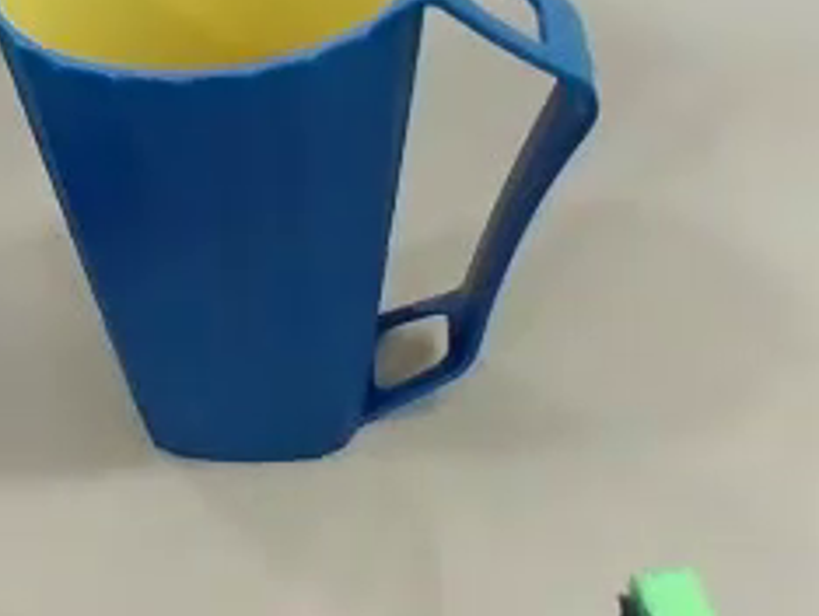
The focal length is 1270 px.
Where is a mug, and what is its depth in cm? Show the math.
Location: (267, 194)
Endpoints: (66, 218), (583, 22)
Span in pixels = sqrt((583 - 66)**2 + (218 - 22)**2) = 553 px
True span ~ 10.1 cm
Depth = focal length * true span / span in pixels = 1270 * 10.1 / 553 = 23.2 cm
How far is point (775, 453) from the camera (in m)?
0.273
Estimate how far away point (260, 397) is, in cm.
26.0
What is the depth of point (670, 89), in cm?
36.6
